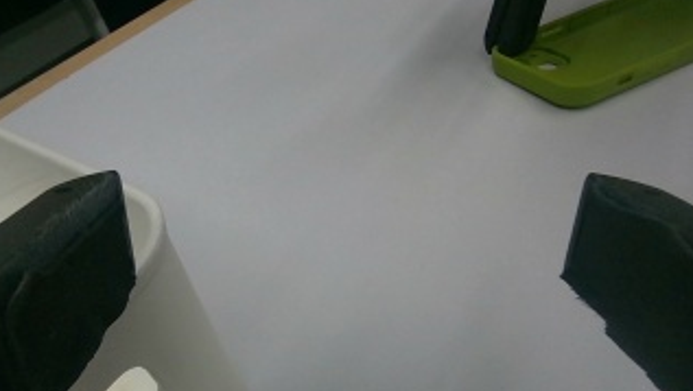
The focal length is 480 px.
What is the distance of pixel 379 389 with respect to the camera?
0.169 metres

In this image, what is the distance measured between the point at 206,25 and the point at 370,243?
345mm

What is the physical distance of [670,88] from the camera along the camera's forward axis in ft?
0.912

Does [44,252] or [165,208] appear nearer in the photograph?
[44,252]

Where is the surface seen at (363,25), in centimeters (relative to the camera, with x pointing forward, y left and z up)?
(40.5, -1.4, 14.3)

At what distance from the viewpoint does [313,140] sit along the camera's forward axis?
29.1 centimetres

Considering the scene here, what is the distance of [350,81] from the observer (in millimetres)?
339

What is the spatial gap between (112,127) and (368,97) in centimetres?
19.1

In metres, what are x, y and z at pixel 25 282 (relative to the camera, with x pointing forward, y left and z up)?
(0.059, 0.042, -0.011)

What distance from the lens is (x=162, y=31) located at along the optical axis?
0.473 metres

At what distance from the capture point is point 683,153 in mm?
237

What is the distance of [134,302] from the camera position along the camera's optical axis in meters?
0.100

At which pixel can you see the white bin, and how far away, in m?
(180,311), 0.119 m

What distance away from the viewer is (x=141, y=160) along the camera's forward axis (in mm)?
305

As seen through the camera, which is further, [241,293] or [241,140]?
[241,140]

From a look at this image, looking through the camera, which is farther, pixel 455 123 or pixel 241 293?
pixel 455 123

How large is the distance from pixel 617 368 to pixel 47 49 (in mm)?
1946

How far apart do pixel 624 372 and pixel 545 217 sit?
0.075 m
